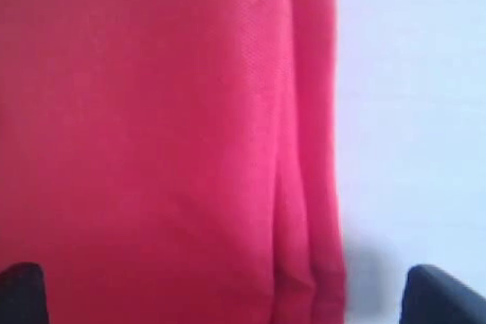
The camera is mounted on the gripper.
Measured from the fingertips in the gripper frame, the red cloth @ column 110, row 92 lies 2.9 centimetres to the left, 4.4 centimetres up and 2.5 centimetres forward.
